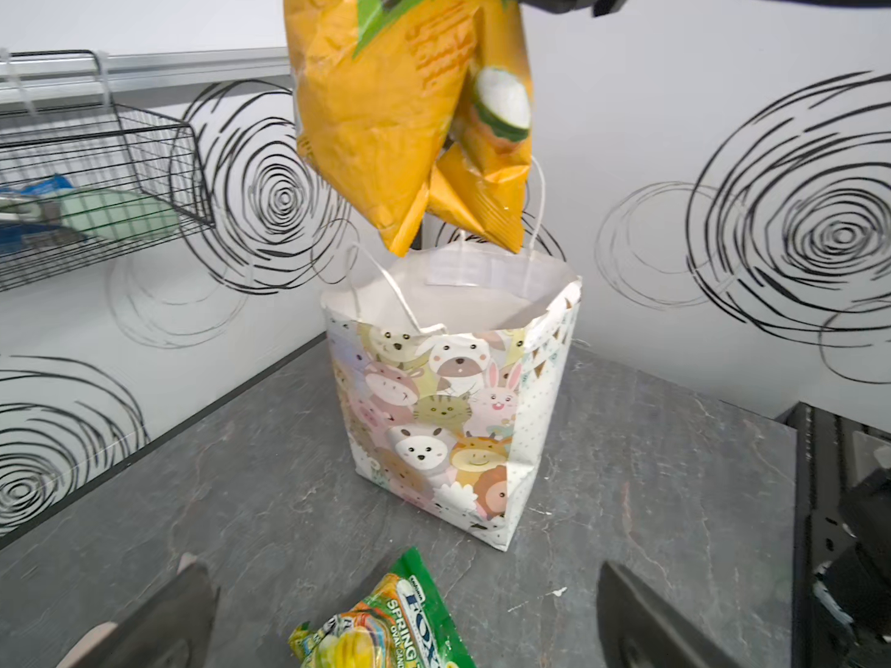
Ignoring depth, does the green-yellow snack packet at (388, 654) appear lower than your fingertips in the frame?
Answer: yes
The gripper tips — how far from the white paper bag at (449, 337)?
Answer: 24.0 cm
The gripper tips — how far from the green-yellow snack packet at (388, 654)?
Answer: 29.8 cm
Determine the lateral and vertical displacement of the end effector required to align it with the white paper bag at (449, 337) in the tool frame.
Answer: 3.4 cm to the right, then 5.4 cm down
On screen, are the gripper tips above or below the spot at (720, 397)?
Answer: below
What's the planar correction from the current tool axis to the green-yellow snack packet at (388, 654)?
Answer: 1.5 cm to the left, then 27.0 cm down
